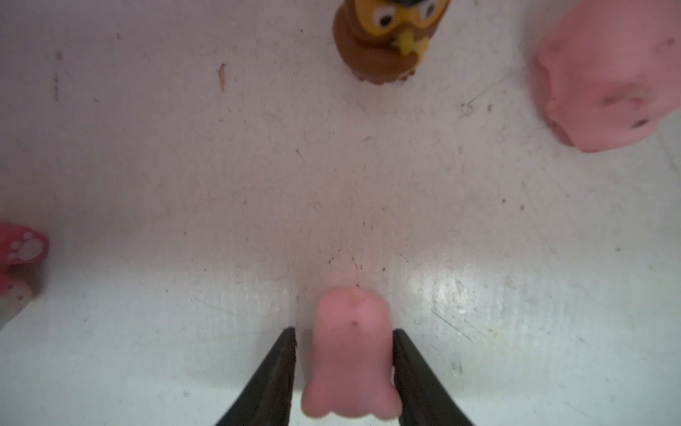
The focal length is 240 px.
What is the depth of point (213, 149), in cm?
9.5
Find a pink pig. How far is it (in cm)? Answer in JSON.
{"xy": [608, 58], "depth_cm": 6.8}
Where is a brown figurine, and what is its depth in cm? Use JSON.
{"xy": [384, 31], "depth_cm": 5.9}
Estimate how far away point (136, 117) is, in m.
0.095
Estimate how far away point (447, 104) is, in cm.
8.9
